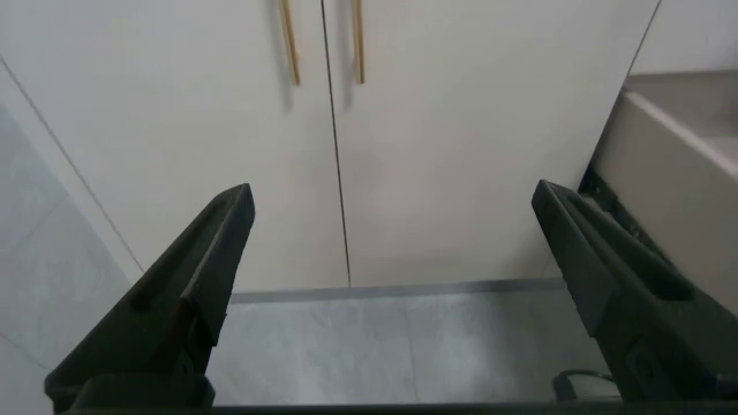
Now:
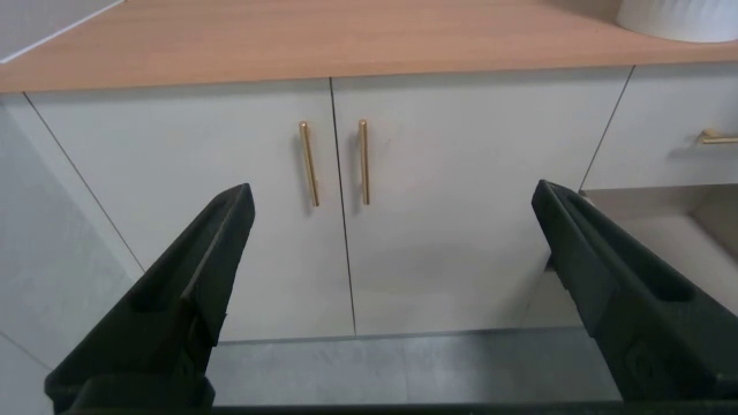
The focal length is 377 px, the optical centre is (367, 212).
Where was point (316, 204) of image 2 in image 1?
[297, 83]
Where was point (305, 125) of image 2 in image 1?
out of view
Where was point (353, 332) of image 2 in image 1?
[347, 284]
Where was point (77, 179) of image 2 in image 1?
out of view
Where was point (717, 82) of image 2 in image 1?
out of view
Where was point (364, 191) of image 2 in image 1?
[358, 63]
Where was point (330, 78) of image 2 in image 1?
out of view
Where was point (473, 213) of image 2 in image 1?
[492, 110]
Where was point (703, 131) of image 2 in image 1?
out of view
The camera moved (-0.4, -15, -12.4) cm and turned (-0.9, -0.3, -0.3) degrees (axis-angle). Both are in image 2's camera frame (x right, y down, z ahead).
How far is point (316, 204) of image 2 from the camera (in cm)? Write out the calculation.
Same point in image 1: (297, 83)
Lens distortion: small
Without the rotation = (297, 83) rotated by (0.9, 0.3, 0.3) degrees = (299, 76)
Disparity in y = 76 - 204 = -128 px
Pixels from centre = 76 - 212 = -136 px
Depth = (focal length * move down - pixels from centre * move ahead) / disparity = (377 * (-15) - (-136) * (-12.4)) / (-128) = (-5655 - 1686.4) / (-128) = -7341.4 / (-128) = 57.4 cm
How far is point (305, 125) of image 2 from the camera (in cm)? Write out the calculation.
Same point in image 1: out of view, so can't triangulate
Depth ~ 47.5 cm
